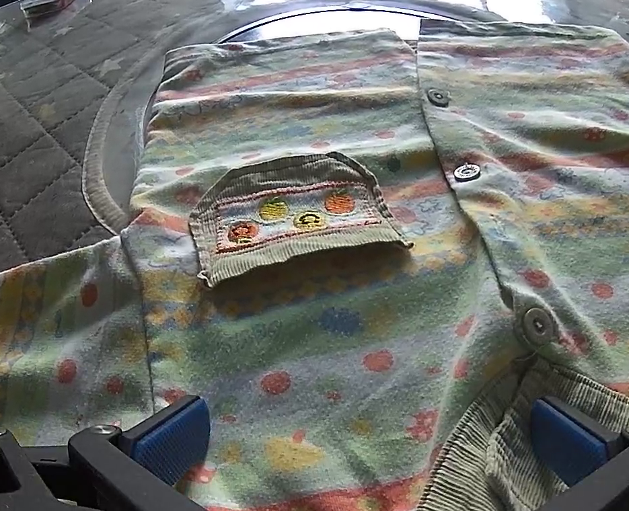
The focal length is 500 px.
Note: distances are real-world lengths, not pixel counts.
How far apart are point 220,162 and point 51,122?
0.14 metres

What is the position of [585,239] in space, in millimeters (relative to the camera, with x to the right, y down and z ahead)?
(112, -8, 187)

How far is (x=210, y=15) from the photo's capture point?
370 mm

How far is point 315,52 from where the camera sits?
311 millimetres

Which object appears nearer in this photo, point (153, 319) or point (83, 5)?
point (153, 319)

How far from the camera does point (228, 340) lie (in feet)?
0.55

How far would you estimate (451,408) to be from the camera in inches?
5.32

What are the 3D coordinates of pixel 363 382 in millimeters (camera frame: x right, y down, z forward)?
(15, 40, 156)

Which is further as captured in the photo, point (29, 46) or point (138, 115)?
point (29, 46)

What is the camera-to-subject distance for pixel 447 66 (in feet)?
0.95

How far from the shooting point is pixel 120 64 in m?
0.33

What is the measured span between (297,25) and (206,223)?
20.8cm

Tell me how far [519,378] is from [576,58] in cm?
25.7

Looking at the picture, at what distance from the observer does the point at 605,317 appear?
0.16 m

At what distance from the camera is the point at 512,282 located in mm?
161

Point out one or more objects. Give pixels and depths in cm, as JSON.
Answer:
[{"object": "knitted pocket", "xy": [294, 225], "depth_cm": 20.3}]

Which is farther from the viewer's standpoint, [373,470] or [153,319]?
[153,319]

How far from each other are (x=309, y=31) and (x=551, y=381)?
289 mm
